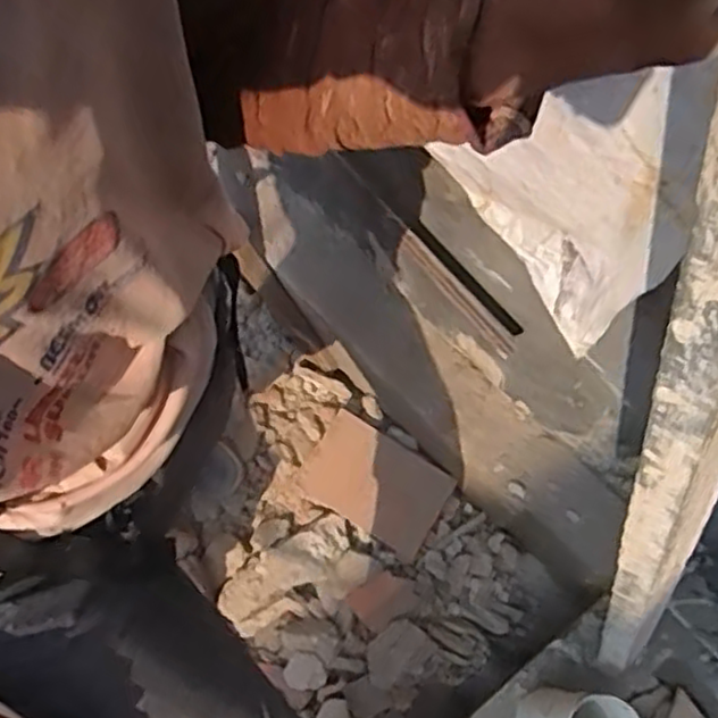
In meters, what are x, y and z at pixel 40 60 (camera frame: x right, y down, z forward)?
(-0.094, -0.088, 0.236)

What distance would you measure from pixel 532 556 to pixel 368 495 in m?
0.311

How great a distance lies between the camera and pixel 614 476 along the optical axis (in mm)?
1193

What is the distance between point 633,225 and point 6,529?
0.510m

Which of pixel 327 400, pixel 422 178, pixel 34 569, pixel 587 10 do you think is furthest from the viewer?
pixel 327 400

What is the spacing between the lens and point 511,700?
1.139 metres

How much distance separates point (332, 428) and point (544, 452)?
1.239 feet

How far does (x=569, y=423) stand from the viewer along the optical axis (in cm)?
117.7

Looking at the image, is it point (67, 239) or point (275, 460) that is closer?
point (67, 239)

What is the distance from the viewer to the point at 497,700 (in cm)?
114.8

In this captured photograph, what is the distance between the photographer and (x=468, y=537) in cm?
139.7

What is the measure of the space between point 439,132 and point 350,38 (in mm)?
51

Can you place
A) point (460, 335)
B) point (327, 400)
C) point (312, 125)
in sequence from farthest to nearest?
point (327, 400), point (460, 335), point (312, 125)

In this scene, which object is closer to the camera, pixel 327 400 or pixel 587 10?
pixel 587 10

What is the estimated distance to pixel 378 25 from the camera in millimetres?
309

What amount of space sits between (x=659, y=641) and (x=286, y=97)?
109.7cm

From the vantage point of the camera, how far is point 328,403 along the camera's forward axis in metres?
1.450

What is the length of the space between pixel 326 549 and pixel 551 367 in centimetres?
51.9

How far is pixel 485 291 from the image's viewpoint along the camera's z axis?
1.072 m

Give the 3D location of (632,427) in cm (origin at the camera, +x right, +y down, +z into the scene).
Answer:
(36.1, 9.2, 105.7)

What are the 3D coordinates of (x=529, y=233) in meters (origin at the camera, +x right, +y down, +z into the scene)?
(0.165, -0.121, 0.783)

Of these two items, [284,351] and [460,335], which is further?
[284,351]

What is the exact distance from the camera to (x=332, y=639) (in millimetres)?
1338
